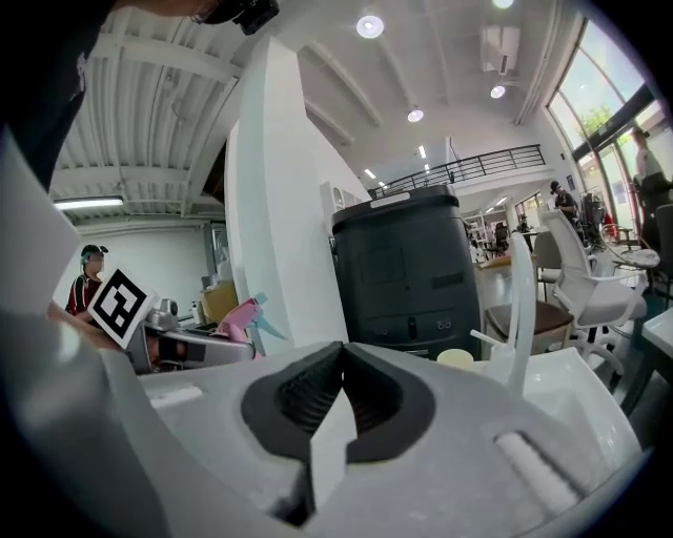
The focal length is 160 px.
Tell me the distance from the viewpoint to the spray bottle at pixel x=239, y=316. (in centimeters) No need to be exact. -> 18 cm.
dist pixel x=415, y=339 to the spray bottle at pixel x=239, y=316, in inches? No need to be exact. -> 23 in.
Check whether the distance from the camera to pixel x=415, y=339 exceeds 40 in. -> No.
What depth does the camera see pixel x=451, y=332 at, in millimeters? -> 488 mm.
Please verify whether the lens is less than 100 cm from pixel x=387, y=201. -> Yes.
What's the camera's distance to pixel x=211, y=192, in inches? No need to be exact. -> 82 in.
